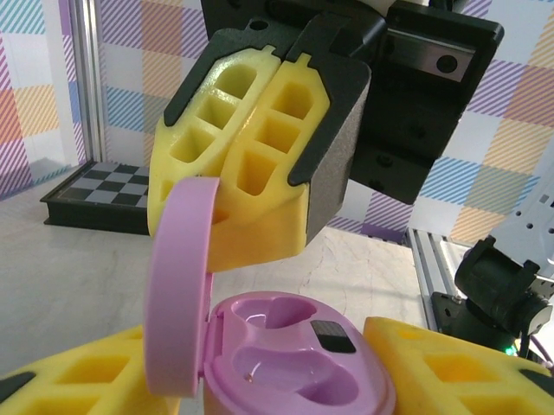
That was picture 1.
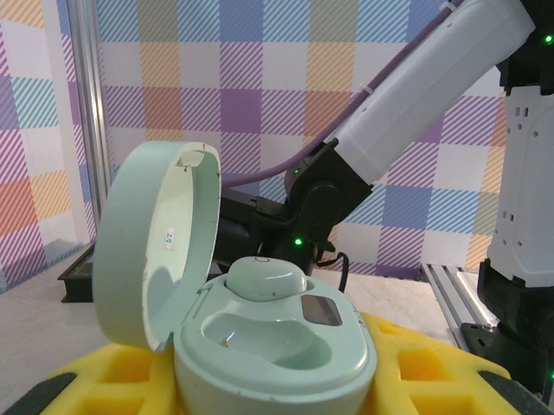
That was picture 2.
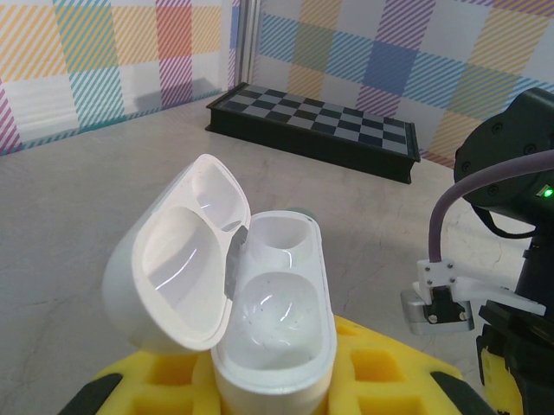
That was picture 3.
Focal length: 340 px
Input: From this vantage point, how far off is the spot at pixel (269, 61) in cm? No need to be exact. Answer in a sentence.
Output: Measured from the camera, the spot at pixel (269, 61) is 81 centimetres away.
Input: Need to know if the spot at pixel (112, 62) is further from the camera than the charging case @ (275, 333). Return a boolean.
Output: True
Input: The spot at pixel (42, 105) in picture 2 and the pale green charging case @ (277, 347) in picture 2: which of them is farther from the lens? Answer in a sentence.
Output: Of the spot at pixel (42, 105) in picture 2 and the pale green charging case @ (277, 347) in picture 2, the camera is farther from the spot at pixel (42, 105) in picture 2.
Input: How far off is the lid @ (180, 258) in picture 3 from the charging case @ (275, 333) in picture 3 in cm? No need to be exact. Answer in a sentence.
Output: A string stretched from the charging case @ (275, 333) in picture 3 to the lid @ (180, 258) in picture 3 would measure 2 centimetres.
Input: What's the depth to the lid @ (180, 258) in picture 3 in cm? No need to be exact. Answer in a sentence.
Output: The lid @ (180, 258) in picture 3 appears at a camera distance of 6 centimetres.
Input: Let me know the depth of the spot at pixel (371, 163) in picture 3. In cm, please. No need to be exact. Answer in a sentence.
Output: The spot at pixel (371, 163) in picture 3 has a depth from the camera of 54 centimetres.
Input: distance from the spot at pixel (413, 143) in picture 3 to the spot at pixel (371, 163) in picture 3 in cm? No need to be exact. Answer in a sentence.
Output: The spot at pixel (371, 163) in picture 3 lies at a distance from the spot at pixel (413, 143) in picture 3 of about 9 centimetres.
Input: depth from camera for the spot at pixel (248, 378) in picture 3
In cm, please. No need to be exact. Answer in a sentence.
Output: Along the camera's viewing axis, the spot at pixel (248, 378) in picture 3 is 5 centimetres out.
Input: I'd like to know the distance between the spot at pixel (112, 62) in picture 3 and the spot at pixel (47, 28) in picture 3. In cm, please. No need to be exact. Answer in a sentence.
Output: The straight-line distance between the spot at pixel (112, 62) in picture 3 and the spot at pixel (47, 28) in picture 3 is 11 centimetres.
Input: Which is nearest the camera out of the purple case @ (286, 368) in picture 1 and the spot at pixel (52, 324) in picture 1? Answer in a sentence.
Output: Of the two, the purple case @ (286, 368) in picture 1 and the spot at pixel (52, 324) in picture 1, the one nearest the camera is the purple case @ (286, 368) in picture 1.
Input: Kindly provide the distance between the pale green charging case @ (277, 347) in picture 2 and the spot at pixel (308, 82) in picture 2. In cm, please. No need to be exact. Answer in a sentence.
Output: As the crow flies, the pale green charging case @ (277, 347) in picture 2 to the spot at pixel (308, 82) in picture 2 is 66 centimetres.
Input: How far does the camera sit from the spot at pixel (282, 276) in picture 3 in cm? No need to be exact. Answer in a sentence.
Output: The distance between the lens and the spot at pixel (282, 276) in picture 3 is 7 centimetres.
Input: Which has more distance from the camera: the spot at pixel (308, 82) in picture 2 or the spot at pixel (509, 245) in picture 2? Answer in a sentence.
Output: When the spot at pixel (509, 245) in picture 2 and the spot at pixel (308, 82) in picture 2 are compared by camera distance, the farther is the spot at pixel (308, 82) in picture 2.
